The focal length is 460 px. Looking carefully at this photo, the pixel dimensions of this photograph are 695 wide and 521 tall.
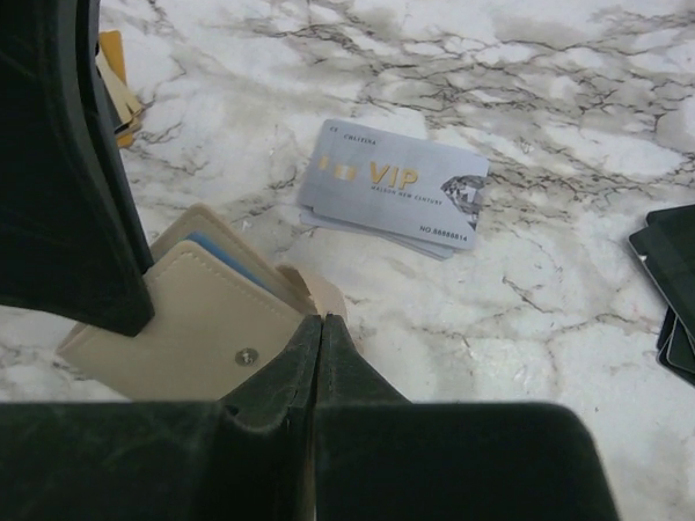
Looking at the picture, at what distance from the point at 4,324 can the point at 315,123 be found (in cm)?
20.4

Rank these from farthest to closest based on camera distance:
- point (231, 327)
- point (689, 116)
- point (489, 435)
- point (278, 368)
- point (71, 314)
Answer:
point (689, 116)
point (231, 327)
point (71, 314)
point (278, 368)
point (489, 435)

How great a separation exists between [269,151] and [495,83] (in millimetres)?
139

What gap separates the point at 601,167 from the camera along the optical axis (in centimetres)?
25.2

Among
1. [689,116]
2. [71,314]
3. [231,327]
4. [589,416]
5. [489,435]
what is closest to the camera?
[489,435]

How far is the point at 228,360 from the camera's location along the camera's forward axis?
166mm

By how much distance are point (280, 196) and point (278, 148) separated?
30 mm

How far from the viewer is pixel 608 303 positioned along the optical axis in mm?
232

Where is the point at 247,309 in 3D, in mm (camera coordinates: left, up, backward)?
(35, -17, -159)

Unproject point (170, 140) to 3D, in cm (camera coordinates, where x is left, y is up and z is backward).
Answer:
(10.4, 7.1, -26.7)

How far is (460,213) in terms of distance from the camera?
0.240 meters

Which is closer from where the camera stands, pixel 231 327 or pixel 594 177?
pixel 231 327

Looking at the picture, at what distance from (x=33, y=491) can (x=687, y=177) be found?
30.8 centimetres

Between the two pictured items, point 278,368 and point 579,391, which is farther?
point 579,391

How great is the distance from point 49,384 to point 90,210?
6.35 inches

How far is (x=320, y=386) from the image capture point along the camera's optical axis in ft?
0.292

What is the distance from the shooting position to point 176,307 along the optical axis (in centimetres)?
15.2

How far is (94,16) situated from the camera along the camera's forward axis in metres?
0.115

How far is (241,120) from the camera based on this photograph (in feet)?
0.882

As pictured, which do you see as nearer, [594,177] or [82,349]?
[82,349]

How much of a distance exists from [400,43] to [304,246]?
5.56 inches

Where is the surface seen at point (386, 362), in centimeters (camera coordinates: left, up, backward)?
(-1.9, -5.2, -22.8)

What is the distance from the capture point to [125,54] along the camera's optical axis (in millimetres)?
285
